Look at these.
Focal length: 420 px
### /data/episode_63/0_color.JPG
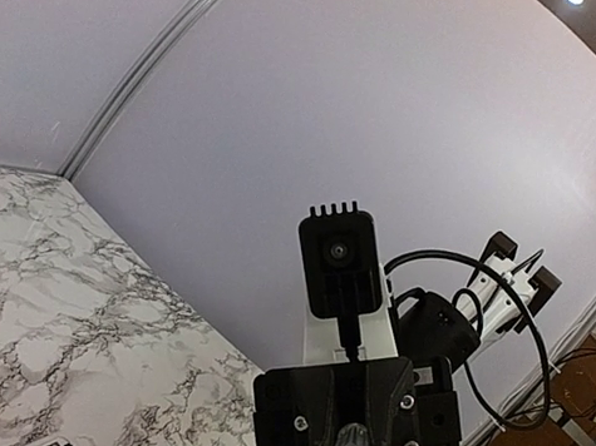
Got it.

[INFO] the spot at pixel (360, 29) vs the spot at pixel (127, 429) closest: the spot at pixel (127, 429)
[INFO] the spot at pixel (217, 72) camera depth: 81 centimeters
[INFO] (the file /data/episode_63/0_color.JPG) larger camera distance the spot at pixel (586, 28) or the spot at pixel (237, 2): the spot at pixel (586, 28)
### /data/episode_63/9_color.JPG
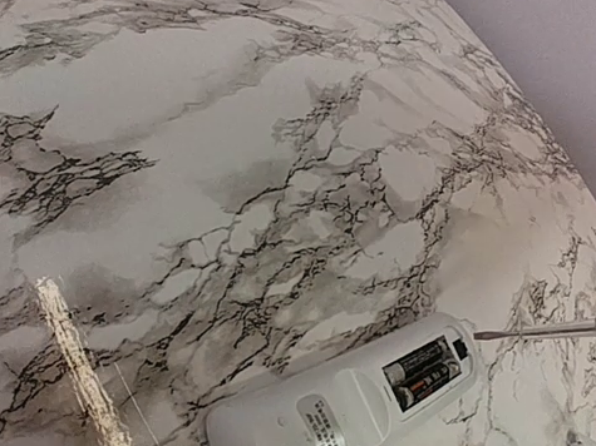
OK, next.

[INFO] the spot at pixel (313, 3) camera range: 35 centimeters
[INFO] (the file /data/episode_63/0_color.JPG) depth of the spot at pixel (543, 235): 71 centimeters
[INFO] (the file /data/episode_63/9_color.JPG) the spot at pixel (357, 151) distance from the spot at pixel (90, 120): 16 centimeters
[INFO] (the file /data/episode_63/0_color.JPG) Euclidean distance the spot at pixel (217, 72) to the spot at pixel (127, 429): 67 centimeters
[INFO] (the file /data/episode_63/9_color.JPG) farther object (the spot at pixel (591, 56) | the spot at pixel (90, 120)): the spot at pixel (591, 56)
